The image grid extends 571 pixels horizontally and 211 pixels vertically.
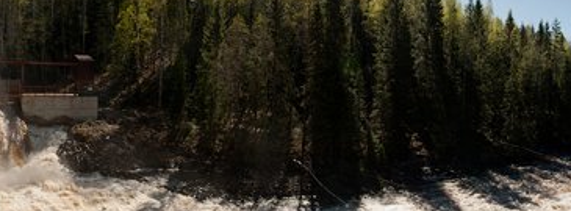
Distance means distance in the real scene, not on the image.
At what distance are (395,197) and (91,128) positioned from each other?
1899 centimetres

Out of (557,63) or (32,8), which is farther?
(557,63)

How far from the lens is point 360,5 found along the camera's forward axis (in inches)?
2220

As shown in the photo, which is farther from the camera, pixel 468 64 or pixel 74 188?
pixel 468 64

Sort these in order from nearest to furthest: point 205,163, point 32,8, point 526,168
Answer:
point 205,163
point 526,168
point 32,8

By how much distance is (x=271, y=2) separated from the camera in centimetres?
4013

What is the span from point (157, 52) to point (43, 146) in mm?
24654

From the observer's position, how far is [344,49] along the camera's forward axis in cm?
3855

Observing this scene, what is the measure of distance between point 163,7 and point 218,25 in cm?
877

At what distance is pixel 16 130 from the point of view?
31401 millimetres

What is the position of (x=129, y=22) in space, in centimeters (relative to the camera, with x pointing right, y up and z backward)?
(-1438, 762, -4888)

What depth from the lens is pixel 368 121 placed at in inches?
1578

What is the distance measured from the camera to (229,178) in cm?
3159

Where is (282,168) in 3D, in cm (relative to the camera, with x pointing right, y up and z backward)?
(-26, -392, -3412)

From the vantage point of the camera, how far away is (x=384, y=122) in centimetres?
4052

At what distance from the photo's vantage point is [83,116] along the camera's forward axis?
35248mm

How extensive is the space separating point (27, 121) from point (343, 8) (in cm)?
2537

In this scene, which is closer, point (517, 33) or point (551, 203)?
point (551, 203)

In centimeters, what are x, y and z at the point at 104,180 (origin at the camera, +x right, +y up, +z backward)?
(-982, -405, -2849)

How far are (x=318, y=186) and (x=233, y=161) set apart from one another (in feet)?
18.3

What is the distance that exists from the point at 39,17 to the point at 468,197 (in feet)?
166

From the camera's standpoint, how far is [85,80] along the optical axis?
5055 centimetres

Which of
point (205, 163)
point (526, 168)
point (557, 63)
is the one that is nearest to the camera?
point (205, 163)
